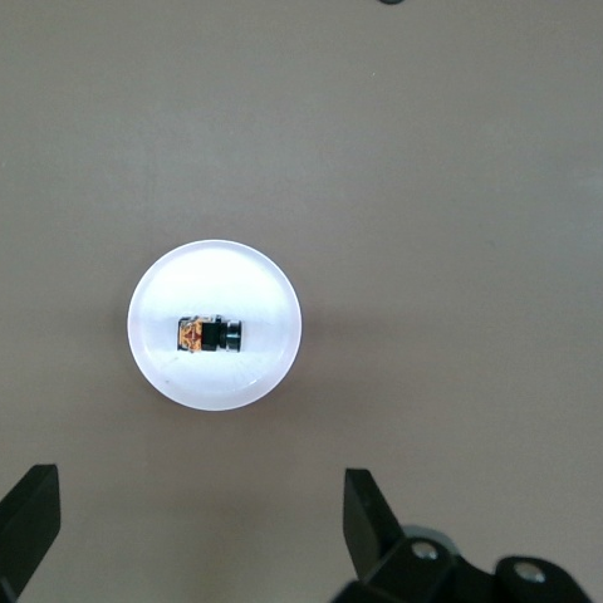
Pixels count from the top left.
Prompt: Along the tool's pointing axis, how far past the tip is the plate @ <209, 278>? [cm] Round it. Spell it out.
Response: Thirty-seven centimetres

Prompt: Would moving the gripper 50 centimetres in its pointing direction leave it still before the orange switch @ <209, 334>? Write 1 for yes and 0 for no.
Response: 0

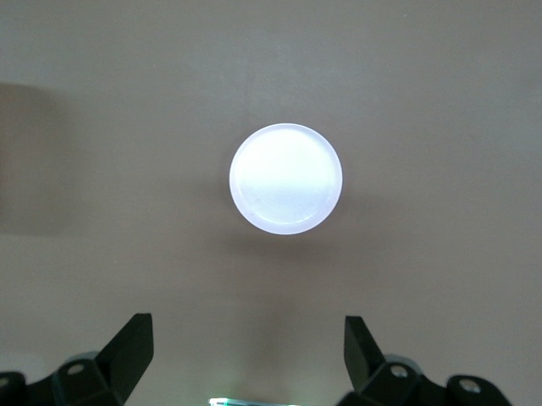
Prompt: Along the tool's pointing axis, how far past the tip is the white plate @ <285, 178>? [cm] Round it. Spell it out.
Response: Forty centimetres

